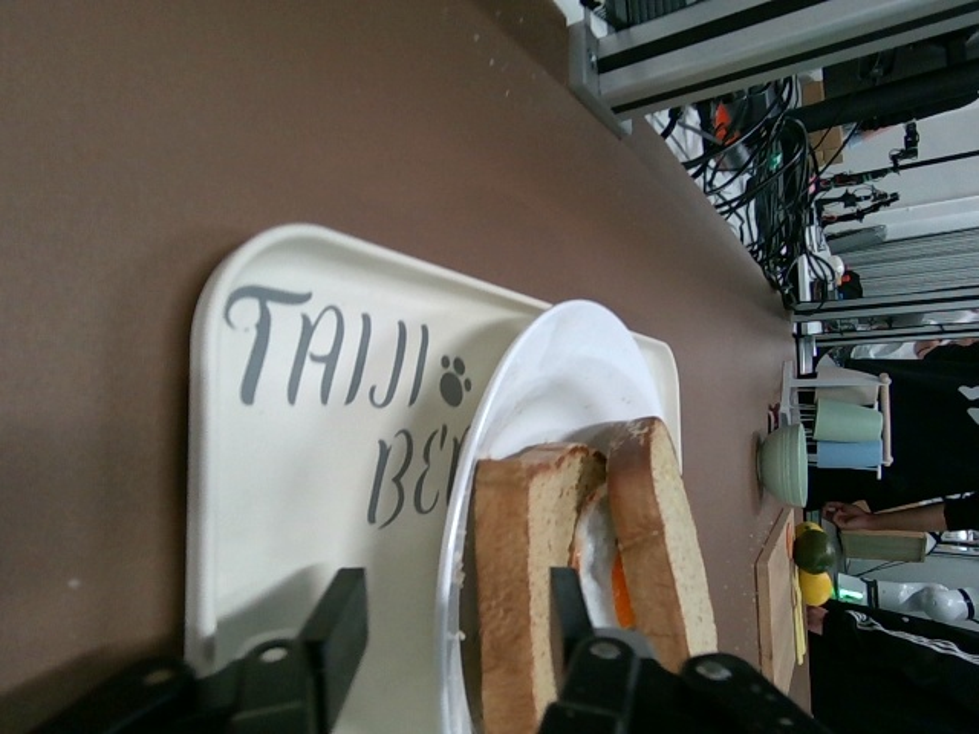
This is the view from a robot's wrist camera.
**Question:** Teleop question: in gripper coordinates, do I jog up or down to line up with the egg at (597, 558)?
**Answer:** Move down.

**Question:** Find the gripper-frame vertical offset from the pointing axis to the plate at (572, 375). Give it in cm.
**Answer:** The gripper should go 5.2 cm up.

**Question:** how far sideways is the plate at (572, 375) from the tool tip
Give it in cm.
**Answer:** It comes to 4.6 cm right.

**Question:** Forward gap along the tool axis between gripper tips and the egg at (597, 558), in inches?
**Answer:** It's 3.2 in.

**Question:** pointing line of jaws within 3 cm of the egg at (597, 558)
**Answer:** No.

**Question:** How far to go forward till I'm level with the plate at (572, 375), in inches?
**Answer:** The plate at (572, 375): 4.4 in.

